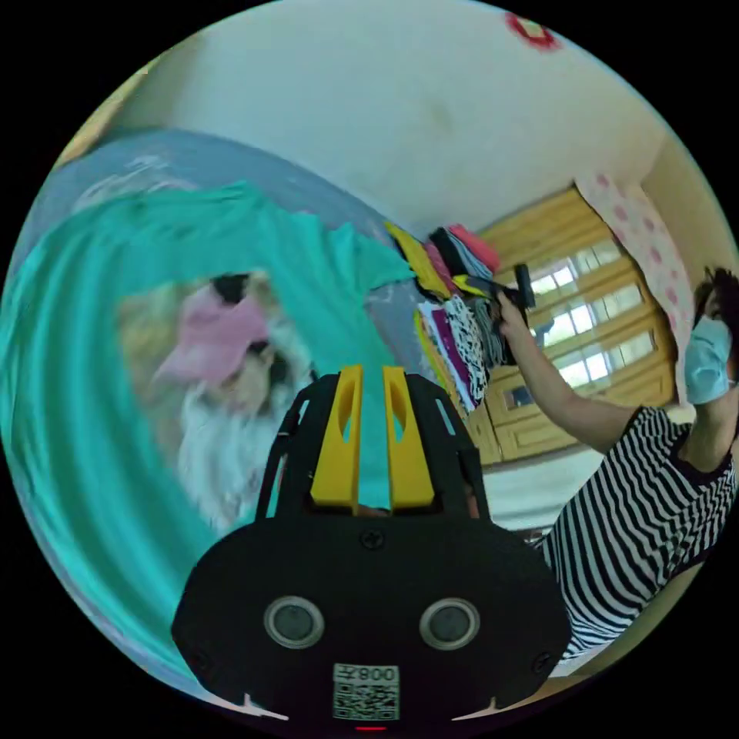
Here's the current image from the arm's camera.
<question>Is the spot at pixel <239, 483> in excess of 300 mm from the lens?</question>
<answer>no</answer>
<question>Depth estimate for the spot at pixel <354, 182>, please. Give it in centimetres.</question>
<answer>roughly 72.9 cm</answer>
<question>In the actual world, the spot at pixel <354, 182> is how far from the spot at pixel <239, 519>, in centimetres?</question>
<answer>roughly 115.4 cm</answer>
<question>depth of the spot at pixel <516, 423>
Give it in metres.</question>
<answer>roughly 1.724 m</answer>
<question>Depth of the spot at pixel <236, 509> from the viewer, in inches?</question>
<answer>roughly 7.3 in</answer>
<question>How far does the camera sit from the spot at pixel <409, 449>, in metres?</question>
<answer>roughly 0.077 m</answer>
